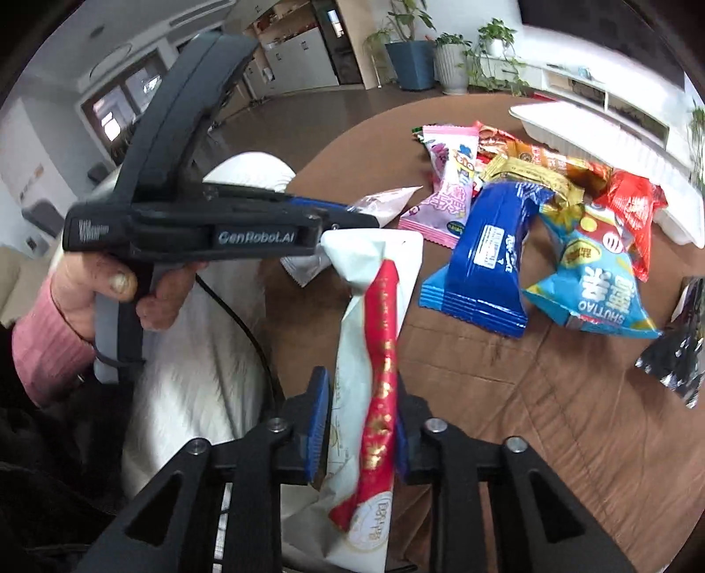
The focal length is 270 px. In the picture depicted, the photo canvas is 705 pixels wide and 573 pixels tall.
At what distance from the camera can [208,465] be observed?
0.057 m

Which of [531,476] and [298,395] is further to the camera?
[298,395]

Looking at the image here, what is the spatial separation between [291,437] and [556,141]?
0.341 meters

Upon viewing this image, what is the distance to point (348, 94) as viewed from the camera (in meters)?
2.249

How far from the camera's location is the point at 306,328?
0.523ft

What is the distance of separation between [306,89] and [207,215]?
4.008 metres

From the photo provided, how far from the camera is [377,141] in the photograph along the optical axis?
0.277 meters

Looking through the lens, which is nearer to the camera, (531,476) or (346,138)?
(531,476)

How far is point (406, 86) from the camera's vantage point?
1.794m

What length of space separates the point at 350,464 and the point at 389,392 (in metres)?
0.032

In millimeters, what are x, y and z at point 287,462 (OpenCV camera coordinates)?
(-19, 43, 64)

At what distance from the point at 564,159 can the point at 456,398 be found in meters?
0.207

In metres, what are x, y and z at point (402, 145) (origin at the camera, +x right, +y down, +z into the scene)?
(0.052, -0.177, 0.256)

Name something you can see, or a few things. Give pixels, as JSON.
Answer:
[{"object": "red band", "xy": [375, 375]}]

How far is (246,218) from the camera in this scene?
94 millimetres

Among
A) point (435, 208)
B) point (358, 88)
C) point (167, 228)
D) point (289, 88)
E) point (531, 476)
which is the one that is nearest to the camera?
point (531, 476)

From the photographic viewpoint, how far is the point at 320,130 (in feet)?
5.724

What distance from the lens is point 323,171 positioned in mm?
262
